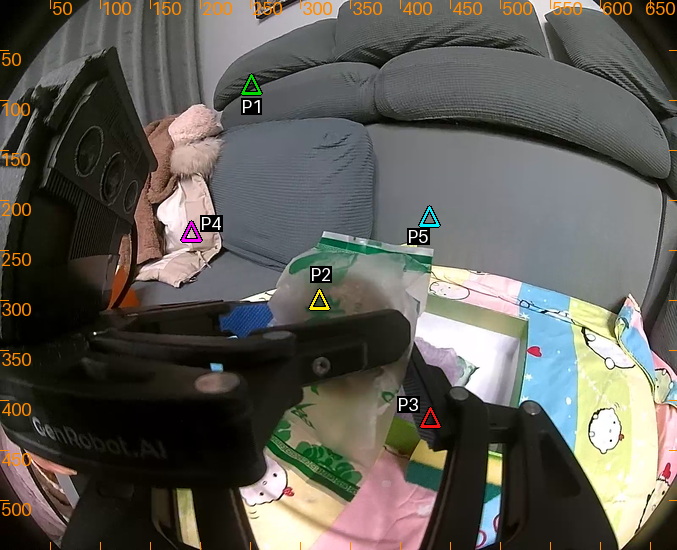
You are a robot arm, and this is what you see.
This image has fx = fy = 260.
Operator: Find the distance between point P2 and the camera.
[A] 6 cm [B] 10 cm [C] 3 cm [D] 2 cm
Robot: [B]
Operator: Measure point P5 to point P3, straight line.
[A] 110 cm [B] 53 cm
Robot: [B]
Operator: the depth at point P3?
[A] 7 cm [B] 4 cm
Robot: [A]
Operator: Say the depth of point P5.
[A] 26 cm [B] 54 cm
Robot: [B]
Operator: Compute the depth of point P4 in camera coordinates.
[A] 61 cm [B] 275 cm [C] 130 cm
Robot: [A]
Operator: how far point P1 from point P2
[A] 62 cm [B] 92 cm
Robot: [B]
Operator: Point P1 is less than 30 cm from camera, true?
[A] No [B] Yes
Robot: [A]
